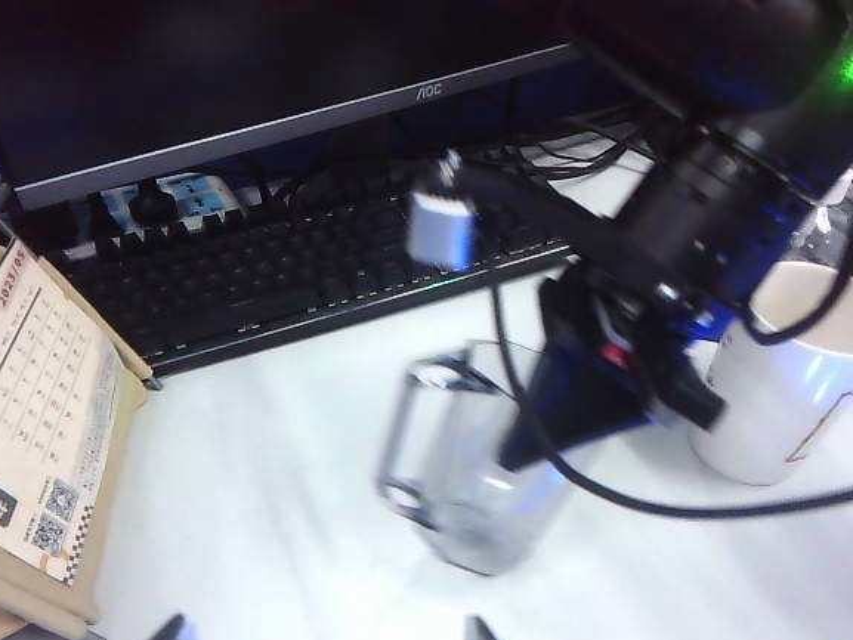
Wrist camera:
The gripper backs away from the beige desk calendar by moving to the right.
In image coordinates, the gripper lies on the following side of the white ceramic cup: left.
